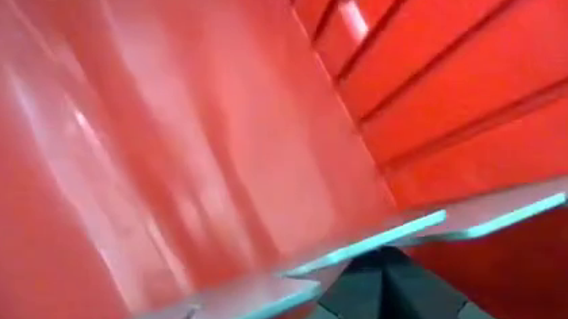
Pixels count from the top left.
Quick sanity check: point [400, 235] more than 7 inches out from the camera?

No

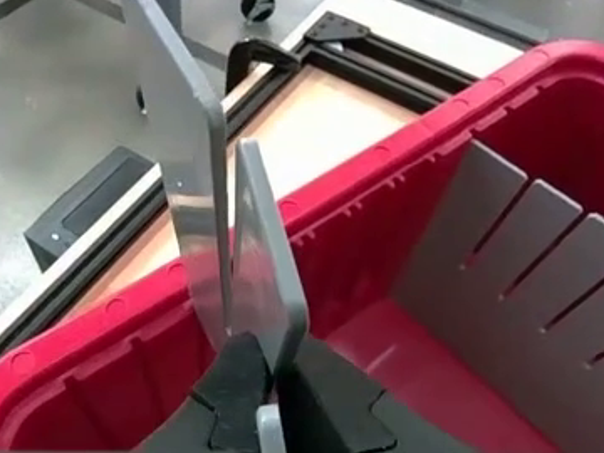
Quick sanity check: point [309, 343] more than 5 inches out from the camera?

No

